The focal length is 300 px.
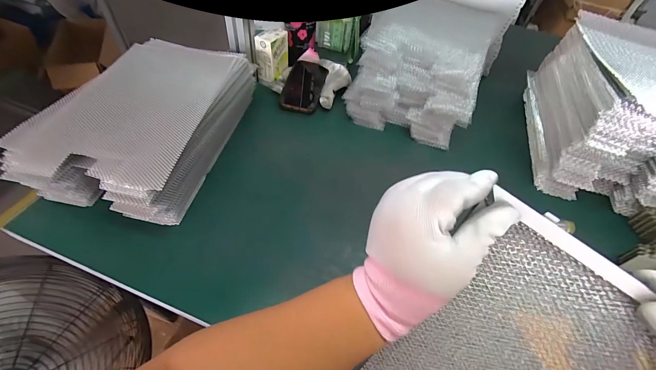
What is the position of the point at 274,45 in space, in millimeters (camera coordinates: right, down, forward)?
(-113, -293, 635)

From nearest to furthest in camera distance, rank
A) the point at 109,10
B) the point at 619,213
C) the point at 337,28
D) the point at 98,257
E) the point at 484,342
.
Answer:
the point at 484,342
the point at 98,257
the point at 619,213
the point at 337,28
the point at 109,10

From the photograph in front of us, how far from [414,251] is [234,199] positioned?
0.364 m

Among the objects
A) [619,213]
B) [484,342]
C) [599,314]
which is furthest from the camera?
[619,213]

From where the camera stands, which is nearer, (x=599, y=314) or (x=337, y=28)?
(x=599, y=314)

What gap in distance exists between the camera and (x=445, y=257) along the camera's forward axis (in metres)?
0.212

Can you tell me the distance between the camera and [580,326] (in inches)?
8.90

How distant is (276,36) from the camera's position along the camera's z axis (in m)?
0.634

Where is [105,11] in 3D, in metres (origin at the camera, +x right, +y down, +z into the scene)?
(-1.140, -0.886, 1.546)

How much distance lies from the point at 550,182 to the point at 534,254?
1.328 feet

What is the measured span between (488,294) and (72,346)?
82.0cm

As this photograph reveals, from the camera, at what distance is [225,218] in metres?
0.482

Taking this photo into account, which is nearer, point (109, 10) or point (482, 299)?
point (482, 299)

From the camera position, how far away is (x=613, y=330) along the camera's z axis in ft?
0.717

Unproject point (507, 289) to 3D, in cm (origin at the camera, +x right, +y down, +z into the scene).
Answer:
(14.4, 8.4, 24.2)

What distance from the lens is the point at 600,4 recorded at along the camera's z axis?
170.9 cm

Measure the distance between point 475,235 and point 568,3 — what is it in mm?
2463

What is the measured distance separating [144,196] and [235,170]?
163mm

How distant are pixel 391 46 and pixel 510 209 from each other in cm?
41.4

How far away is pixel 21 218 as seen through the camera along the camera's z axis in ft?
1.455

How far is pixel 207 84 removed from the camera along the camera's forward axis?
1.970ft

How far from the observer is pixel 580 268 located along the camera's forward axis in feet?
0.708
